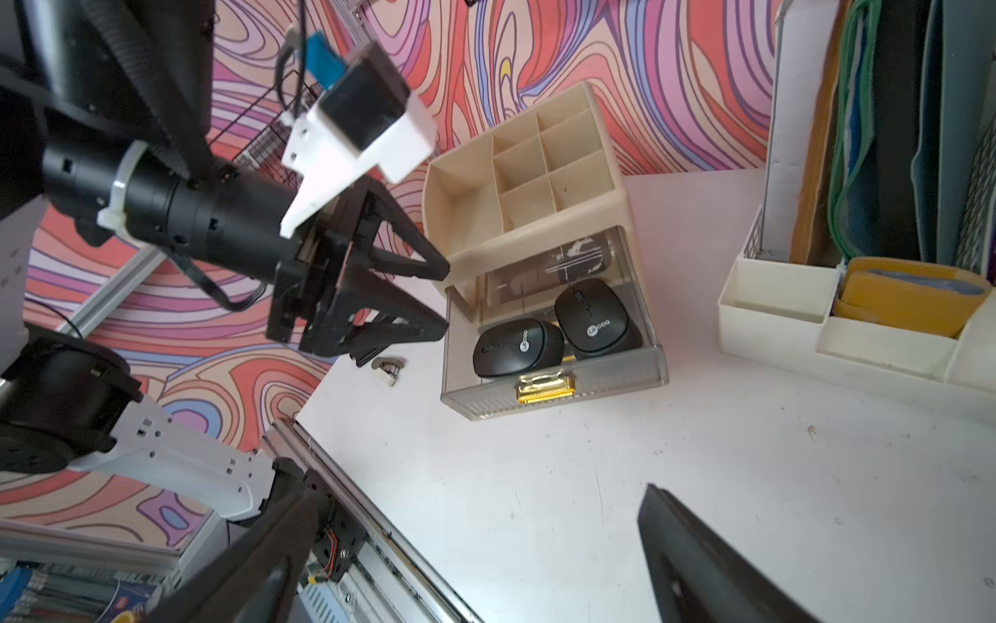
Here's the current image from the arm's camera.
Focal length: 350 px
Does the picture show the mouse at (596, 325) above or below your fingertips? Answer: above
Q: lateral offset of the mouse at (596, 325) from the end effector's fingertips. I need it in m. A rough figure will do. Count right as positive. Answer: 0.10
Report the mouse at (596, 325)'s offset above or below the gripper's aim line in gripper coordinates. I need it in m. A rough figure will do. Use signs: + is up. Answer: -0.07
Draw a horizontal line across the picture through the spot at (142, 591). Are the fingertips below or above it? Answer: above
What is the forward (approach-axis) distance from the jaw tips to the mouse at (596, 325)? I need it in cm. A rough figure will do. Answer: 22
